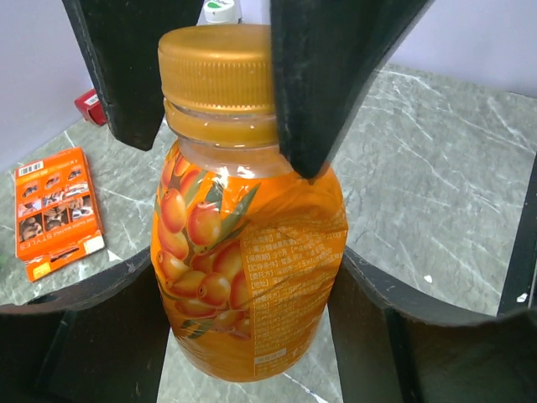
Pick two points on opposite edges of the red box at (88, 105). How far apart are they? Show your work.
Actual size ≈ 5.6 cm
Endpoints: (84, 94), (95, 123)
Size in the image = √((95 − 84)² + (123 − 94)²) = 31 px
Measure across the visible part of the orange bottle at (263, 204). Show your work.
Actual size ≈ 5.5 cm
Endpoints: (157, 200), (343, 207)
Size in the image = √((343 − 157)² + (207 − 200)²) = 186 px
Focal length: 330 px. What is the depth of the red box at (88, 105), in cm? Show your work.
Depth = focal length × actual size ÷ size in the image = 330 × 5.6 ÷ 31 = 59.6 cm
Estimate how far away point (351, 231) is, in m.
0.419
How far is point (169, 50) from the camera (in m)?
0.070
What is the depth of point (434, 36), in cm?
62.0
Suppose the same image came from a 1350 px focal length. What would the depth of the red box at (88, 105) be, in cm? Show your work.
Depth = focal length × actual size ÷ size in the image = 1350 × 5.6 ÷ 31 = 243.9 cm
